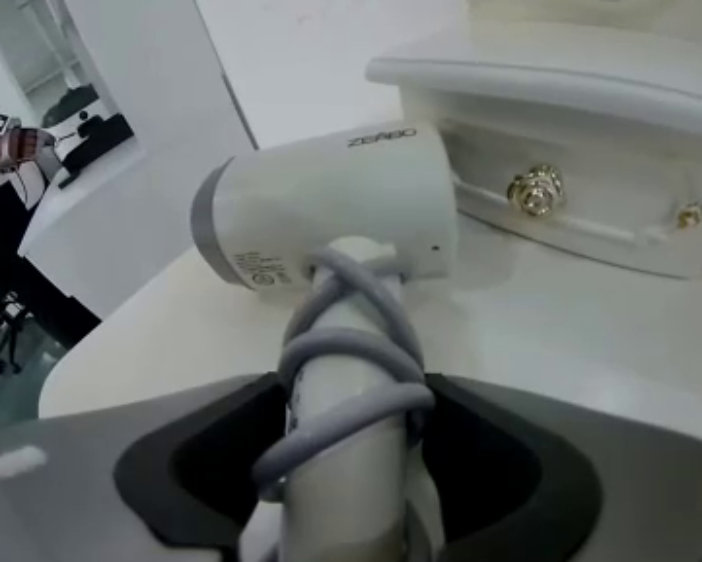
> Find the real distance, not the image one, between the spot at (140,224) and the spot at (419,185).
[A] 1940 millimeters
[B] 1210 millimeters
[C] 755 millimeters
[C] 755 millimeters
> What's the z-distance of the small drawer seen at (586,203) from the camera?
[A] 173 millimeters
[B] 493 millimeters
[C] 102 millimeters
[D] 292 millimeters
[C] 102 millimeters
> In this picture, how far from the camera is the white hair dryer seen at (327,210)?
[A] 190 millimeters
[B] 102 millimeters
[B] 102 millimeters
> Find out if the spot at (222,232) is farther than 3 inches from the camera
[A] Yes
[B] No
[A] Yes
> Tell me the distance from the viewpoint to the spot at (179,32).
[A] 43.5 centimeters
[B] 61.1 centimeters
[A] 43.5 centimeters
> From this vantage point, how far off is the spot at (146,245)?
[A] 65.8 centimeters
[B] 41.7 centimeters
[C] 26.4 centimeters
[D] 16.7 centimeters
[A] 65.8 centimeters
